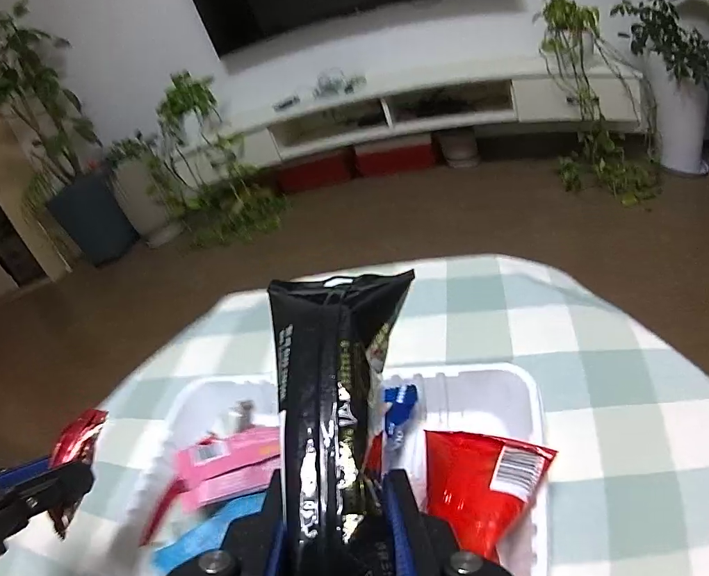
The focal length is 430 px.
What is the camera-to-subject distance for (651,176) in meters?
1.315

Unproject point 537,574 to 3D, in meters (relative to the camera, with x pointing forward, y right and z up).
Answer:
(0.152, 0.089, -0.128)

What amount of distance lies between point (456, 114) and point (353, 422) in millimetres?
1726

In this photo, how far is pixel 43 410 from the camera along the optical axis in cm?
127.6

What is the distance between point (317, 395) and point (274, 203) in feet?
6.097

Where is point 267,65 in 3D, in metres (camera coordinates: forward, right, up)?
(1.757, -0.377, 1.048)

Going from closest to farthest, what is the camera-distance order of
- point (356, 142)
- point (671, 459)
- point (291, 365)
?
1. point (291, 365)
2. point (671, 459)
3. point (356, 142)

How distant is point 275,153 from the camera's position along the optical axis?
1761 millimetres

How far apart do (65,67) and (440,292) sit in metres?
2.472

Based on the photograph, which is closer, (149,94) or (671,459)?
(671,459)

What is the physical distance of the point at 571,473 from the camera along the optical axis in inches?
8.43

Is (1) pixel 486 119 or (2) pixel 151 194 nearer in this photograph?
(1) pixel 486 119

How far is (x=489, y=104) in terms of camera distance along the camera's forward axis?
62.61 inches

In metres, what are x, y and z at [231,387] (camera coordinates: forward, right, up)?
(0.327, -0.100, -0.078)

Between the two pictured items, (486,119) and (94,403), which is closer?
(94,403)

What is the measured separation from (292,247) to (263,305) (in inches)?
44.71

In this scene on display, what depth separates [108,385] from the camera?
1259 millimetres

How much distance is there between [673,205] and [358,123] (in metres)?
1.316

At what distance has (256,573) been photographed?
64mm

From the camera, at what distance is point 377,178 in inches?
72.39

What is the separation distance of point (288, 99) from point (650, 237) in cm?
155.0

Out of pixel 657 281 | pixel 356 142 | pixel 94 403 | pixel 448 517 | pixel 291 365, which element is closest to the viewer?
pixel 291 365

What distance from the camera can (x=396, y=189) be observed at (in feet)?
5.610
